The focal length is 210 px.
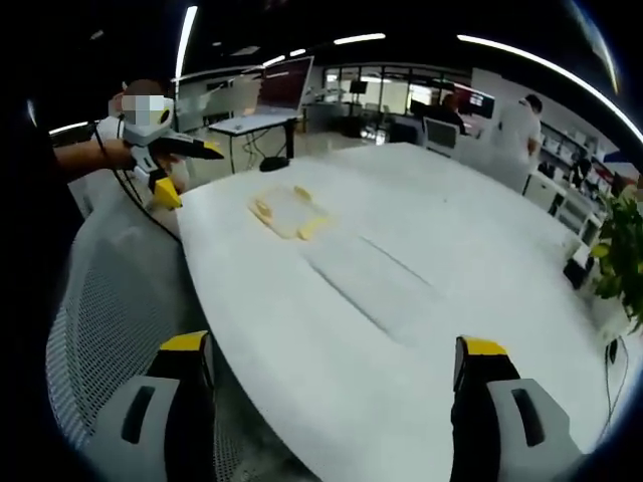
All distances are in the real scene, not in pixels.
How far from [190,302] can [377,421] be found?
28.7cm

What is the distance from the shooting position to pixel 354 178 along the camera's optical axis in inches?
22.51

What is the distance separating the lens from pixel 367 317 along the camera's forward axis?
24.5 cm

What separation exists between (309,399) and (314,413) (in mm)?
16

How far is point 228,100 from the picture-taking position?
412.4cm

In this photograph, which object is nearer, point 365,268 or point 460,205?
point 365,268

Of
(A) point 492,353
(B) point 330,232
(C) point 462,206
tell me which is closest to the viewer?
(A) point 492,353

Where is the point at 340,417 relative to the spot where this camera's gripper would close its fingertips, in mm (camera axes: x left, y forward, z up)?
(2, 25, -109)

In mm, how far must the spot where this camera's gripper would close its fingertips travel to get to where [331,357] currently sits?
102

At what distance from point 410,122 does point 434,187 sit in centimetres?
420.9

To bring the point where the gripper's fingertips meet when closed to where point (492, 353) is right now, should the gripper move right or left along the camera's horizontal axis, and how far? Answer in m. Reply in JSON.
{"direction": "right", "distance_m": 0.068}

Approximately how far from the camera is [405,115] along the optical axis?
152.18 inches

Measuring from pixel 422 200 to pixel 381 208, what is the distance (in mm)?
136

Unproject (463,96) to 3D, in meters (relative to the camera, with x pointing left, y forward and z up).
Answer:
(-2.027, 2.172, 2.242)

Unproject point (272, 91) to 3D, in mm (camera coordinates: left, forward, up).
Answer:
(237, 689, 627)

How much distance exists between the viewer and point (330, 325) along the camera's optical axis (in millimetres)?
234

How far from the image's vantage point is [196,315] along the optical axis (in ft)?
0.796

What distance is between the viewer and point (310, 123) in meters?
4.338

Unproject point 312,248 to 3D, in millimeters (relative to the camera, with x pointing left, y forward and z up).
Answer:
(28, 338, -7)

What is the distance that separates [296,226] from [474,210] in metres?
0.476

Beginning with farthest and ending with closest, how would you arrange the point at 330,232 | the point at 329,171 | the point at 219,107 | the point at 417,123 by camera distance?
the point at 219,107
the point at 417,123
the point at 329,171
the point at 330,232

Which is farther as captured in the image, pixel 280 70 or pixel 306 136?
pixel 306 136

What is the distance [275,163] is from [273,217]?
291mm

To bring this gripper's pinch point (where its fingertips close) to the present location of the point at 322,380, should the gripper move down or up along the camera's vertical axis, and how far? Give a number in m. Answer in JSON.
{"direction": "down", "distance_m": 0.082}

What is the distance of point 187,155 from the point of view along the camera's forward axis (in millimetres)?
277

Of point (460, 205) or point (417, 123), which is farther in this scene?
point (417, 123)

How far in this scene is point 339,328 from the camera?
232mm
